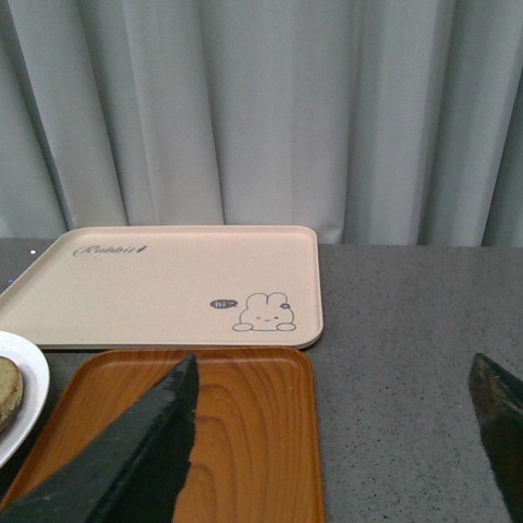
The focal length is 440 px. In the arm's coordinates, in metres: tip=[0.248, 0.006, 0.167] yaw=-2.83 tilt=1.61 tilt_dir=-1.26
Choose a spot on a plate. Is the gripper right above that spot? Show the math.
Plate: pixel (23, 381)
Going straight down, the gripper lands: below the picture
Error right in the picture: about -0.249 m
Error up in the picture: about 0.208 m
Picture right, in the arm's axes = (cos(yaw), sin(yaw)) = (cos(-2.83), sin(-2.83)) = (-0.952, -0.307)
Picture up, in the arm's axes = (-sin(yaw), cos(yaw)) = (0.307, -0.952)
Move = error right * picture right + error up * picture up = -0.249 * (-0.952, -0.307) + 0.208 * (0.307, -0.952) = (0.301, -0.122) m
Target = tip + move = (0.248, 0.006) + (0.301, -0.122) = (0.549, -0.116) m
Distance to move = sqrt(0.301^2 + (-0.122)^2) = 0.325 m
Lined up (within 0.02 m)? 0.325 >= 0.02, so no
